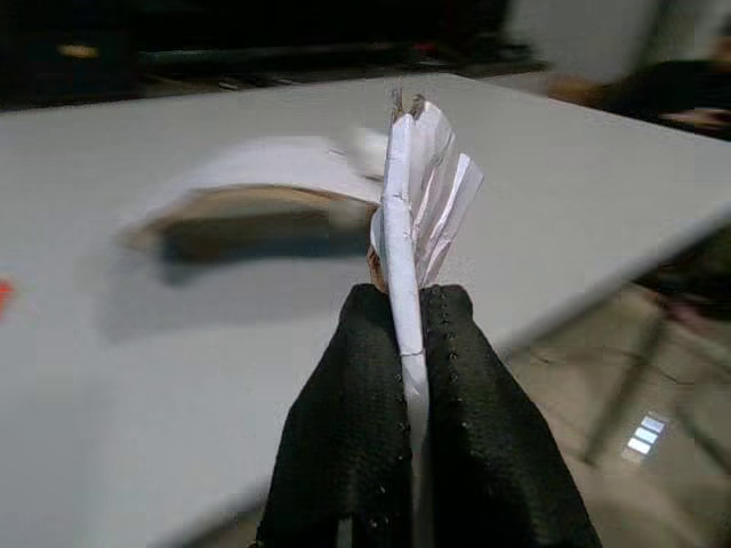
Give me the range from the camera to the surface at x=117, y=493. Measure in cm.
Close to 19.0 centimeters.
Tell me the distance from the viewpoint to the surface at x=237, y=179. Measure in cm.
31.0 centimeters.
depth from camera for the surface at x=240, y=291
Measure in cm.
Approximately 31.5 centimeters.
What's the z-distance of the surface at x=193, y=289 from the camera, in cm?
It's roughly 31.6 centimeters from the lens.
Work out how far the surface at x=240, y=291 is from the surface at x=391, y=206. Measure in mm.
242 millimeters
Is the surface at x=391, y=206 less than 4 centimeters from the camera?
no
